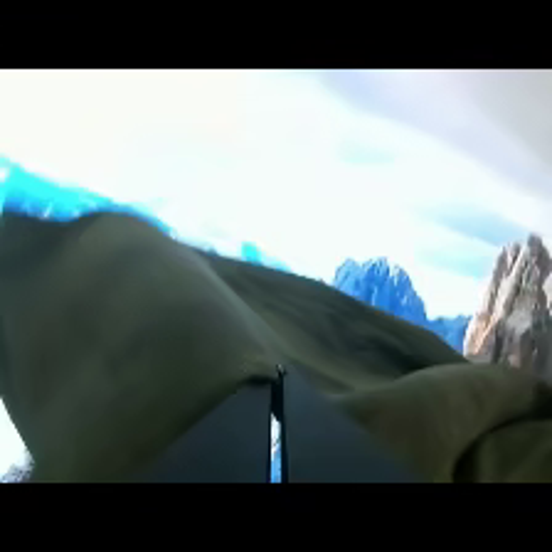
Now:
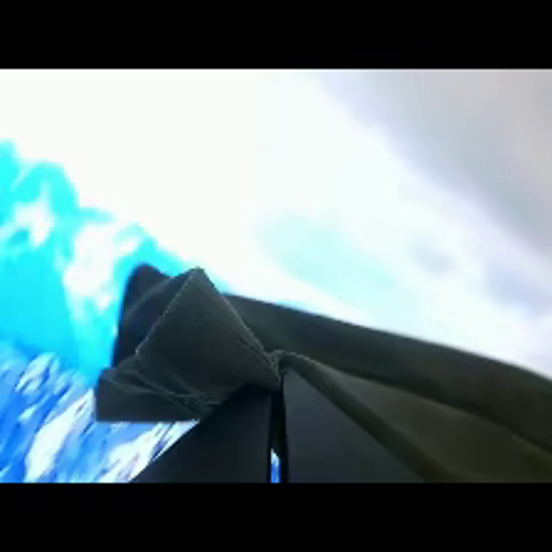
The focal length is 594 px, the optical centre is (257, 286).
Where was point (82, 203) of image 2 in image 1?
out of view
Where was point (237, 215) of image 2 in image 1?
[80, 124]
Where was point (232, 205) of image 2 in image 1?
[74, 116]
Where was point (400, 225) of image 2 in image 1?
[223, 104]
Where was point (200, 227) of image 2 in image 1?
[50, 140]
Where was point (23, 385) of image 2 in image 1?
out of view
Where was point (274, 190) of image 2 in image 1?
[108, 97]
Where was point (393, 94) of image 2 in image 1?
out of view
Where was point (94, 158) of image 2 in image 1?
out of view
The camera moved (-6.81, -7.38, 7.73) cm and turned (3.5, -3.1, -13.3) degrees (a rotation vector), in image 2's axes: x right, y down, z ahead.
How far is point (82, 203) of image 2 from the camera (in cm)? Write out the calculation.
In image 1: out of view, so can't triangulate
Estimated depth ≈ 36.2 cm
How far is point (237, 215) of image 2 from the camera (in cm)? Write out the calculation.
In image 1: (80, 124)
Lens distortion: small
With the camera's turn undone = (80, 124) rotated by (-3.5, 3.1, 13.3) degrees = (153, 132)
Parallax in x = 153 - 237 = -84 px
Pixels from centre = 153 - 257 = -104 px
Depth = (focal length * move right - pixels from centre * move ahead) / parallax = (594 * (-6.81) - (-104) * 7.73) / (-84) = (-4045.14 - (-803.92)) / (-84) = -3241.22 / (-84) = 38.6 cm
